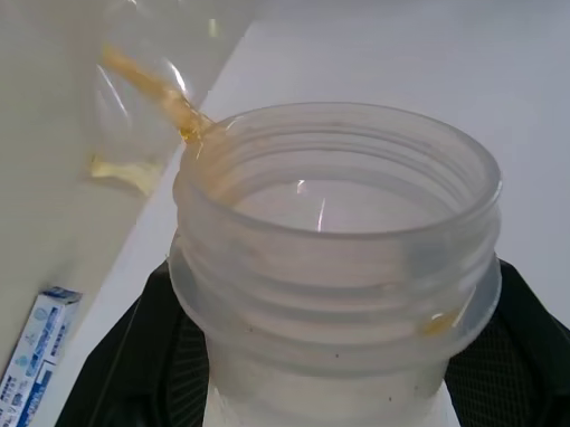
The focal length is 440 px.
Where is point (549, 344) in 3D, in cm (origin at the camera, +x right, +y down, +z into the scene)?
(3.9, 1.9, 6.6)

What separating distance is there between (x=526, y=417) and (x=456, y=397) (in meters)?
0.015

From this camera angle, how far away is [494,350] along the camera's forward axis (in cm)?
6.9

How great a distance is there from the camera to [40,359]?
1.446 ft

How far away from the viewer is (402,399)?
7.4 cm

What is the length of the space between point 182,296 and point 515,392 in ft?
0.172

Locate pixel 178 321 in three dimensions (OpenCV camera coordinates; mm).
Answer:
(-16, 16, 66)

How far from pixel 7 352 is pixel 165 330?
467 millimetres

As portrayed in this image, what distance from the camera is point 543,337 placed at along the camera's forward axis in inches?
2.62

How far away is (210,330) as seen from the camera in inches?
2.67

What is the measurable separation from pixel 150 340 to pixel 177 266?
0.043 feet

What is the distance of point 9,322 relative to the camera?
42.4 cm

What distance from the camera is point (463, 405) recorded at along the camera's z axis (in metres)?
0.077

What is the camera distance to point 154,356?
61mm

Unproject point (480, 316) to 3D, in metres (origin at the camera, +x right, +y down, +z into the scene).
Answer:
(0.031, 0.017, 0.071)

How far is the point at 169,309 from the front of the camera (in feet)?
0.222
